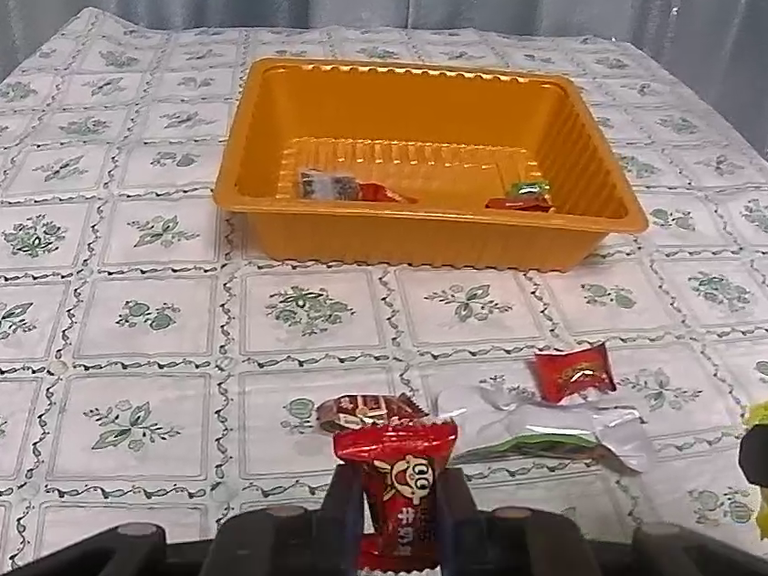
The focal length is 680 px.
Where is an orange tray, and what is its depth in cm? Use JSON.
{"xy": [447, 139], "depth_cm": 57.4}
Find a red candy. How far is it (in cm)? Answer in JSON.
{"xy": [402, 456], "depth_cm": 15.5}
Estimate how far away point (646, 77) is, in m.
0.777
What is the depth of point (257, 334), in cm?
39.9
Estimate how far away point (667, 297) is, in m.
0.461
